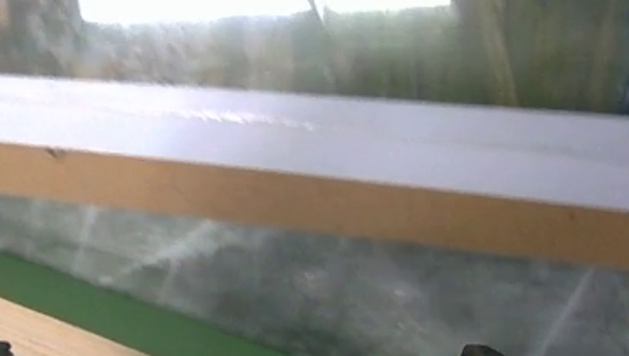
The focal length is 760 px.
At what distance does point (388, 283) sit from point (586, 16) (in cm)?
6.5

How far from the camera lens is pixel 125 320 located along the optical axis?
17.7cm

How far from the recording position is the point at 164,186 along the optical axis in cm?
17.2

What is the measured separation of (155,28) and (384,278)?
71 millimetres

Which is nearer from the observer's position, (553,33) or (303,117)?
(553,33)

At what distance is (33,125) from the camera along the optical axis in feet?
0.58

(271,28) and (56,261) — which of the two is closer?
(271,28)

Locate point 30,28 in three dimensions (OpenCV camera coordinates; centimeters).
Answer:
(-6.4, -3.3, 17.0)

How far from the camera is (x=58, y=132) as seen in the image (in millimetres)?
176

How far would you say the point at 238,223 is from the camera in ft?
0.55

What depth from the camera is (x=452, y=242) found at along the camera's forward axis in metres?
0.15

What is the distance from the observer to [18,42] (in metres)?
0.17

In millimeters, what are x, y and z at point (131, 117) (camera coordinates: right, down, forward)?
(-41, -13, 168)

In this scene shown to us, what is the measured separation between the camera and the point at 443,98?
0.14 metres

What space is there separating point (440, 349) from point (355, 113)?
0.05m

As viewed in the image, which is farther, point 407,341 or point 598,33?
point 407,341

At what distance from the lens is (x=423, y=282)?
159mm

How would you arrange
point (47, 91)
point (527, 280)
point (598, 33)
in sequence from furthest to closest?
1. point (47, 91)
2. point (527, 280)
3. point (598, 33)

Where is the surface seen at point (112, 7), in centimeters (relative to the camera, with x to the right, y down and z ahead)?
(-4.3, -3.6, 16.2)

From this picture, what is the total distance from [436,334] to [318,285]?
1.10 inches

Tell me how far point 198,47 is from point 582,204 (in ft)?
0.27

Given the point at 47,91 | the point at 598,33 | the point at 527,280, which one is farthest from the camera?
the point at 47,91

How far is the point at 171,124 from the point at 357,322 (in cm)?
6.0
